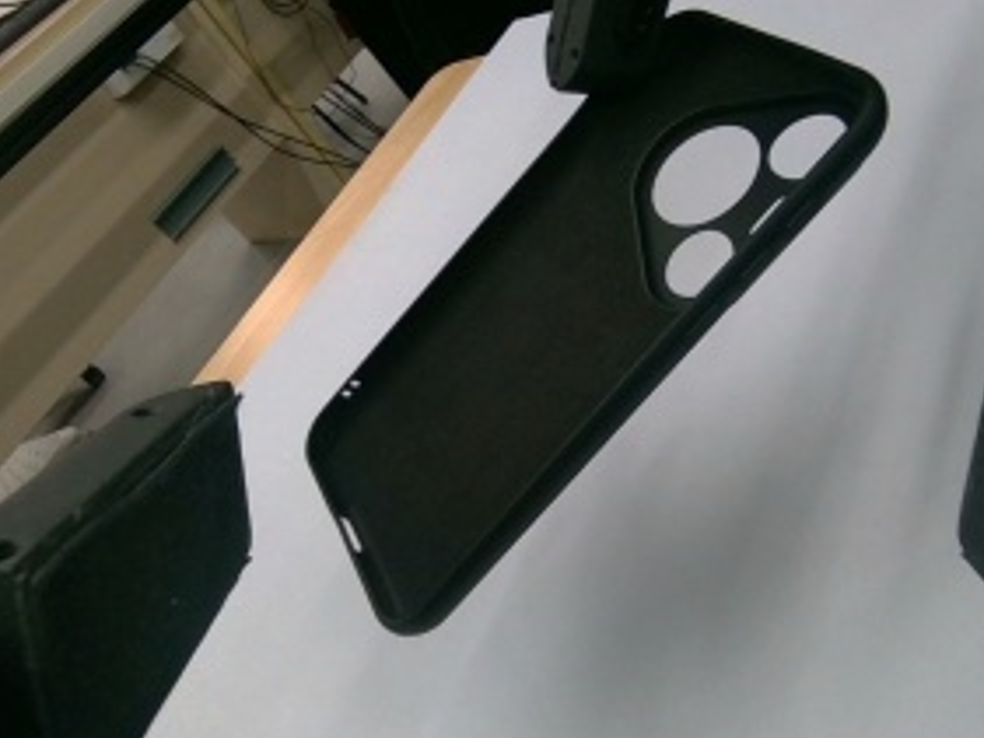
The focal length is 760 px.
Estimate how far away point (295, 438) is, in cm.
40.3
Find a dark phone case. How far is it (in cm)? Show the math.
Position in the image: (548, 330)
Edge pixels: (348, 542), (800, 49)
Size in the image = sqrt((800 - 348)^2 + (542 - 49)^2) = 669 px
Actual size: about 16.7 cm
Distance from the camera = focal length * actual size / size in the image = 760 * 16.7 / 669 = 19.0 cm
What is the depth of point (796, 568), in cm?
23.3
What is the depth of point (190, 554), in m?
0.081
